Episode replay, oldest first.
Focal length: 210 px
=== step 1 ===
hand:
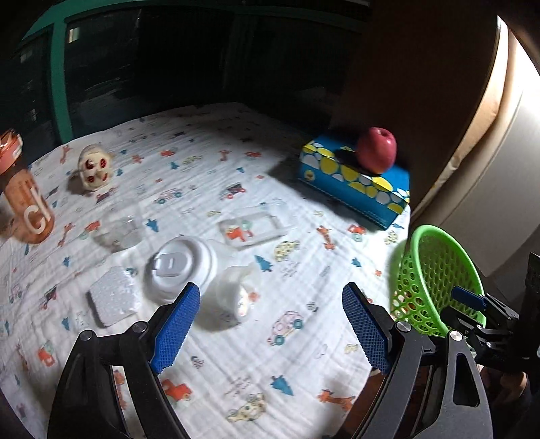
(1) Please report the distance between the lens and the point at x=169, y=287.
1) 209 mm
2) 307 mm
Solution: 1)
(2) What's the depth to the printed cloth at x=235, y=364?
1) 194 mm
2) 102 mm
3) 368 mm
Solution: 1)
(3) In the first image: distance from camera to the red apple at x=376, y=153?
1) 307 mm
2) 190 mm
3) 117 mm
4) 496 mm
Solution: 1)
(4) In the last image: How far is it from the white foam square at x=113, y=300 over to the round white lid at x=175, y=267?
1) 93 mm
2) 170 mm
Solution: 1)
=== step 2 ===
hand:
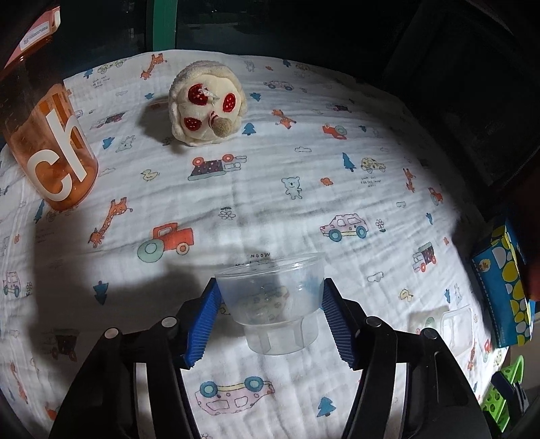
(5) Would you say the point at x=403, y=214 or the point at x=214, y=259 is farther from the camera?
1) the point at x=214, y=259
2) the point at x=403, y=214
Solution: 2)
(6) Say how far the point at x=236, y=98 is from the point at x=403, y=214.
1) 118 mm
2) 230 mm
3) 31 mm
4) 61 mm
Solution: 2)
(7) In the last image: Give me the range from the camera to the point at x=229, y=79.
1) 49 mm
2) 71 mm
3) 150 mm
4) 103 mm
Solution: 3)
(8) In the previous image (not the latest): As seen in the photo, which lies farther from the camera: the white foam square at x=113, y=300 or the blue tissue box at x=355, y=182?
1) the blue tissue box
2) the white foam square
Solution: 1)
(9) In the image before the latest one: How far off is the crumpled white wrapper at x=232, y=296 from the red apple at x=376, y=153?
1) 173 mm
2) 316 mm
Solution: 2)
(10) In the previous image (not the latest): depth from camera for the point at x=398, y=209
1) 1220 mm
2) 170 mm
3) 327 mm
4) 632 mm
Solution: 3)
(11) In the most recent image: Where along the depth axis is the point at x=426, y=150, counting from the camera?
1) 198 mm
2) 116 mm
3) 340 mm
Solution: 3)
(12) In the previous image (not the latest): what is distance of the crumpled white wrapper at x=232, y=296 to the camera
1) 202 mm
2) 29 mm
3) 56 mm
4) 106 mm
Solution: 1)
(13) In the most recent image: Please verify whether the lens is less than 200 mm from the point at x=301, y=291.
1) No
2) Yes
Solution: 2)
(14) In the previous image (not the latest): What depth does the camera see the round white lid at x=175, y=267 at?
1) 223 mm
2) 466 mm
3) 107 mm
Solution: 1)
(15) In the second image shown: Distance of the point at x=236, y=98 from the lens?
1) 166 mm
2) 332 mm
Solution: 1)
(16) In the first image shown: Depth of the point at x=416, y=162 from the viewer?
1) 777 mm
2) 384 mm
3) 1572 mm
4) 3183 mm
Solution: 2)
